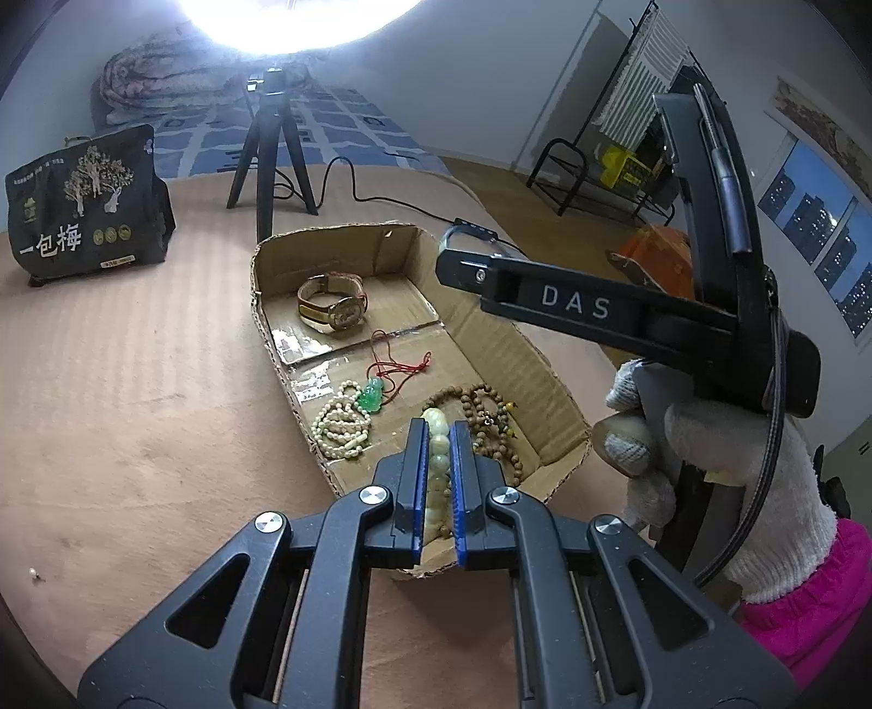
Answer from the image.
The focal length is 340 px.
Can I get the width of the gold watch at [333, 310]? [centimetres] roughly 6 centimetres
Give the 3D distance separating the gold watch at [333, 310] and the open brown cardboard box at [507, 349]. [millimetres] Roughly 143 millimetres in a straight line.
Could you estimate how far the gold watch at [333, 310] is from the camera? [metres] Depth: 0.25 metres.
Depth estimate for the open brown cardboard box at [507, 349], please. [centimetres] I'd estimate 27 centimetres.
